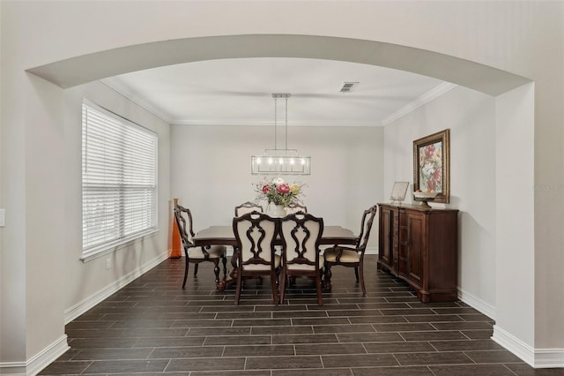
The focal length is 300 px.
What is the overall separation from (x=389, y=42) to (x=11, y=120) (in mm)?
2637

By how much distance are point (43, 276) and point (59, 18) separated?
72.5 inches

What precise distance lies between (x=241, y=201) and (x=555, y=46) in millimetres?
4821

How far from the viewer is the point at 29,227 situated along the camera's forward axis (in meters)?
2.08

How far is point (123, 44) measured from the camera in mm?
2016

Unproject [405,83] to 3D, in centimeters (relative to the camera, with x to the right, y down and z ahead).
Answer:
(154, -130, 371)

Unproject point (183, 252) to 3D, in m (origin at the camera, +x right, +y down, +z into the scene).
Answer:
(-1.89, 1.24, 5.74)

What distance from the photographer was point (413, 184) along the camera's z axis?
14.9 feet

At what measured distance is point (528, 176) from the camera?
7.34ft

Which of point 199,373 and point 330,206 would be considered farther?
point 330,206

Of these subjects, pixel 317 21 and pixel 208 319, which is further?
pixel 208 319

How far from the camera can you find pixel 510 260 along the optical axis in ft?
7.87

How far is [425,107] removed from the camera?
4336 millimetres

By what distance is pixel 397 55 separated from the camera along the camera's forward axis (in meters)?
2.20

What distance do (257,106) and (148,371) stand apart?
3.76 m

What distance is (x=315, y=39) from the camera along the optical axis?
2.07 metres

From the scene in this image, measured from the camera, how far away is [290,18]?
6.61 ft

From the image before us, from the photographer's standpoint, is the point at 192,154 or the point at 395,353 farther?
the point at 192,154

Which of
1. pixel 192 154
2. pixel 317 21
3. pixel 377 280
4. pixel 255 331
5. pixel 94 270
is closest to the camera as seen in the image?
pixel 317 21

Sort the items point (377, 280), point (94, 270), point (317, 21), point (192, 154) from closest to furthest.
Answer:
1. point (317, 21)
2. point (94, 270)
3. point (377, 280)
4. point (192, 154)

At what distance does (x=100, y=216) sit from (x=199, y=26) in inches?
103

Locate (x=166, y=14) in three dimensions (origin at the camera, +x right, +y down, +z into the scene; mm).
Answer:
(-779, -1164, 2008)

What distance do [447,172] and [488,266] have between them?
1.20 metres
